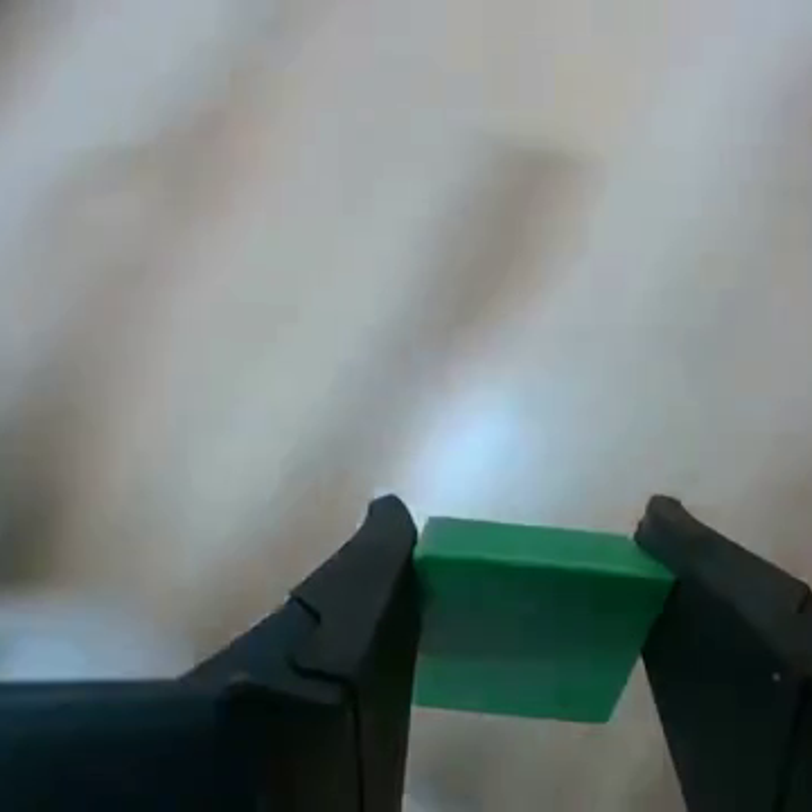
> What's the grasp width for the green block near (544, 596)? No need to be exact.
About 3 cm across.
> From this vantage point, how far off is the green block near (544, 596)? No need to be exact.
9 cm or so.
